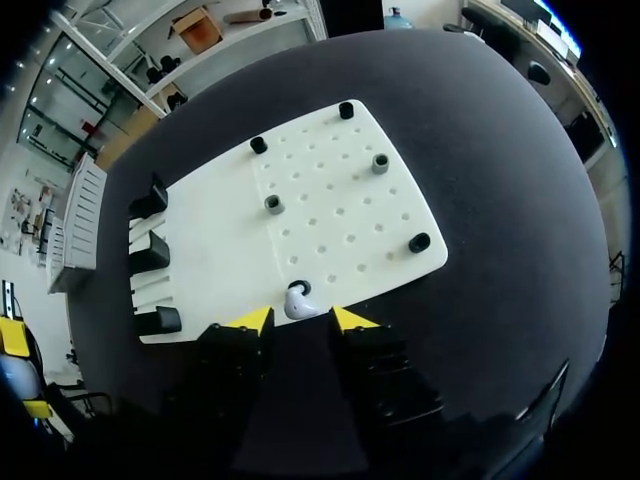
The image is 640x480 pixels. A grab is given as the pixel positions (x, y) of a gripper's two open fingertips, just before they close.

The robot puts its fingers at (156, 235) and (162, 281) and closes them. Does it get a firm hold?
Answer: Yes

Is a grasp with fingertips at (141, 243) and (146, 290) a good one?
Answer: Yes

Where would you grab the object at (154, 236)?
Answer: [[154, 228], [159, 293]]

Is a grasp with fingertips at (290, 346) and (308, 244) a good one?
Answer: Yes

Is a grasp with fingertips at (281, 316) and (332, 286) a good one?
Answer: Yes

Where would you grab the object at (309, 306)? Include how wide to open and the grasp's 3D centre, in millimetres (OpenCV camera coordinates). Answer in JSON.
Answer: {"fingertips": [[280, 311], [329, 283]], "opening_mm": 36, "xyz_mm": [-2, 40, 125]}

